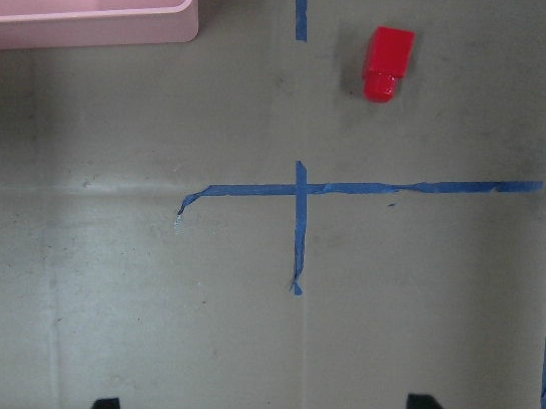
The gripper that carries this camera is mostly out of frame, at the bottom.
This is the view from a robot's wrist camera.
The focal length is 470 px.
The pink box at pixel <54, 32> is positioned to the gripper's left.
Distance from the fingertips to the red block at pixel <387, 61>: thirty-three centimetres.
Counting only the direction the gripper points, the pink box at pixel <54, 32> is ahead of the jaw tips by twenty-four centimetres.
